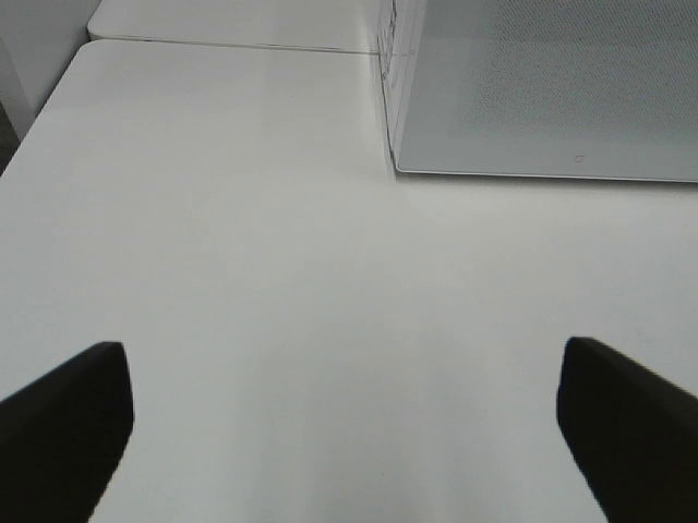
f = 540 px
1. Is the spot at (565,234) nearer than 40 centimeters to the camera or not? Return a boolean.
false
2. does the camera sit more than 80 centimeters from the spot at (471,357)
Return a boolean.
false
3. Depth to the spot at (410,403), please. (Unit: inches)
approx. 14.5 inches
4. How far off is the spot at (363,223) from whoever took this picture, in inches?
approx. 19.0 inches
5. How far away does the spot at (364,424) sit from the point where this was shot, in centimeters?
approx. 35.6 centimeters
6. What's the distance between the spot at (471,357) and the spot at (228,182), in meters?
approx. 0.271 meters
